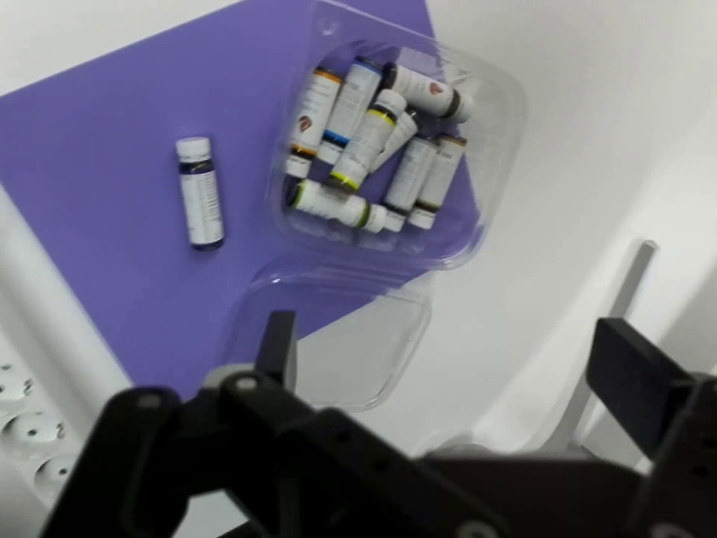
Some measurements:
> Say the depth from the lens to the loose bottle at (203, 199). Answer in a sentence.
Its depth is about 38cm.
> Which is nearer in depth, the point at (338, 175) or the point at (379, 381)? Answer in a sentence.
It's the point at (338, 175).
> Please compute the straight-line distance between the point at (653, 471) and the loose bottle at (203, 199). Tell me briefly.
Just about 34cm.
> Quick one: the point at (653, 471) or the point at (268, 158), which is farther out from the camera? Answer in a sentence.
That would be the point at (268, 158).
